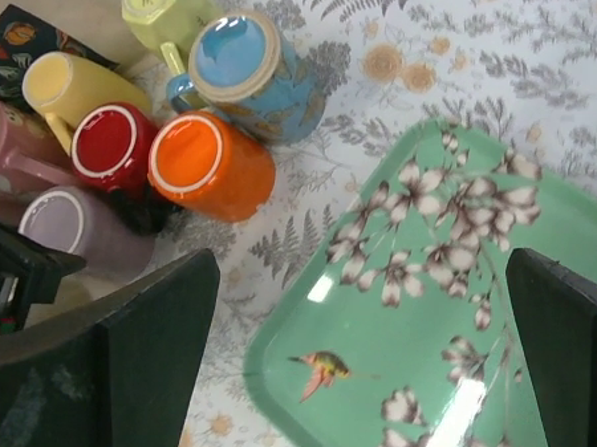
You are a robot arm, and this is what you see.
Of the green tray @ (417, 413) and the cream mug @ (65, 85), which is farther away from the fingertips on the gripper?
cream mug
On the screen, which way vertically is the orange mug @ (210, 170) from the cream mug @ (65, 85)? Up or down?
down
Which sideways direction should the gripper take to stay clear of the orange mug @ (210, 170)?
right
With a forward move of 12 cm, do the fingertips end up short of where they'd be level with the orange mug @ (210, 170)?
yes
